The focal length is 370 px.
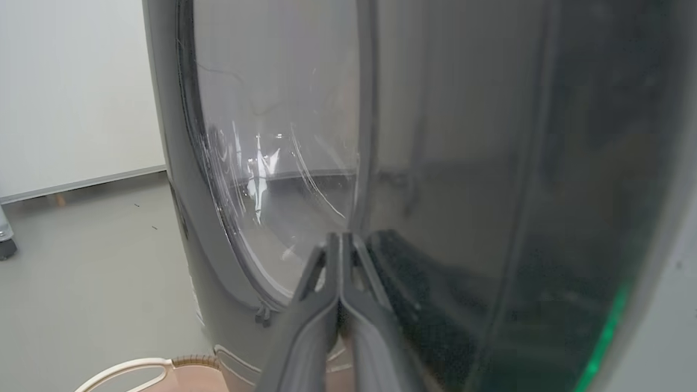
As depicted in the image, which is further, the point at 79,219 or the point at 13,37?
the point at 79,219

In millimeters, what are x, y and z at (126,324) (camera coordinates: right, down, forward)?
(-405, 234, 625)

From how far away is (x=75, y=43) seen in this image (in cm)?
74.3

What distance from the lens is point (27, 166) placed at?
757 mm

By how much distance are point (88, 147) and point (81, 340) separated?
18.14 inches

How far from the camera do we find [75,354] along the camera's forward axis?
54.7 cm

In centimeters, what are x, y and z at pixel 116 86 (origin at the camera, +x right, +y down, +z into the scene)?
(-54.4, -25.6, 82.0)

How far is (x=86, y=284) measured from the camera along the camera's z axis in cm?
70.1

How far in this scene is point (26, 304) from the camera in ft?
2.063

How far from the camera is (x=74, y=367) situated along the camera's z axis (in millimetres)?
525

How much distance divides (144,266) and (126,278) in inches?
2.04

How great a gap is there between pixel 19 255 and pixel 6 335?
26.8 cm

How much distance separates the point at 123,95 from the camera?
2.735ft

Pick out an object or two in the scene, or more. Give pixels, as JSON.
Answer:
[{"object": "washing machine door", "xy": [445, 166]}]

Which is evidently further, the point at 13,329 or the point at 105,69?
the point at 105,69

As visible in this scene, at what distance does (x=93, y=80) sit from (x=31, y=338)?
55.3cm

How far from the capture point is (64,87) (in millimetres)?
752
